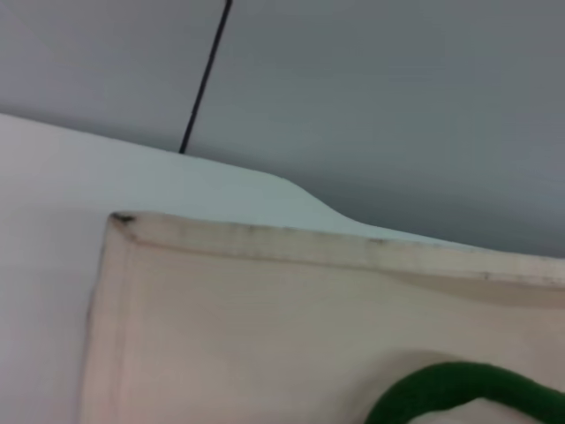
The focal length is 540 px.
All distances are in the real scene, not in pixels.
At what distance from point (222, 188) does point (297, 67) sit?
7.9cm

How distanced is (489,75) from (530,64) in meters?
0.021

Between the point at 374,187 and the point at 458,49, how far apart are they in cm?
10.3

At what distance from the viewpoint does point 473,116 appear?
0.319m

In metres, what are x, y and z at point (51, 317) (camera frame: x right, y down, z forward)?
(-0.099, 0.045, 0.238)

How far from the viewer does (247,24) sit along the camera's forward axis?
0.853ft

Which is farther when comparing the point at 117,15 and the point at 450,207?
the point at 450,207

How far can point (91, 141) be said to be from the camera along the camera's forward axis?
28.9 centimetres

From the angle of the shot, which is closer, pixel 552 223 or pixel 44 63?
pixel 44 63

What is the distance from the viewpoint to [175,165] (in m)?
0.302

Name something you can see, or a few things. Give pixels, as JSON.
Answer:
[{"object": "handle", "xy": [459, 389]}]

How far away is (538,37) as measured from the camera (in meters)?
0.281

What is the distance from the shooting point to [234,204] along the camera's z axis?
30.4cm

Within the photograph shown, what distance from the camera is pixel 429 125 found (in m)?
0.322

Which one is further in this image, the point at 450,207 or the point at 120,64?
the point at 450,207

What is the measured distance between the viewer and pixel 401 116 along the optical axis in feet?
1.030

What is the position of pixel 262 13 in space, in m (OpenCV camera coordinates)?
(-0.007, -0.095, 0.257)

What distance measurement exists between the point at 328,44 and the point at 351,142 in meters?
0.069
